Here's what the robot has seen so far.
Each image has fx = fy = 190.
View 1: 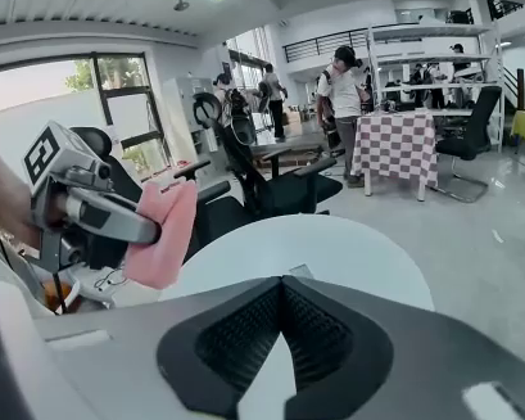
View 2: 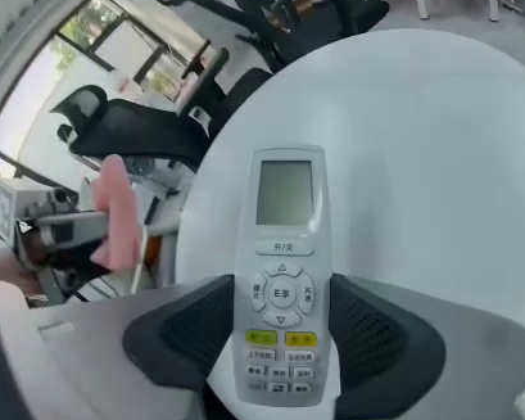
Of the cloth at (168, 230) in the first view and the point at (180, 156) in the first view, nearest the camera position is the cloth at (168, 230) in the first view.
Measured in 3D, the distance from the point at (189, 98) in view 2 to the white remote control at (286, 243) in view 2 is 0.56 m.
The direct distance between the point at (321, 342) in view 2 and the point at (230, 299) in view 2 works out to 0.05 m.
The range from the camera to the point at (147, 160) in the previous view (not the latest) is 2.80 m.
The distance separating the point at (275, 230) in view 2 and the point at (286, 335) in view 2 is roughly 0.05 m.
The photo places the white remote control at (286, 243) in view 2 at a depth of 0.10 m.
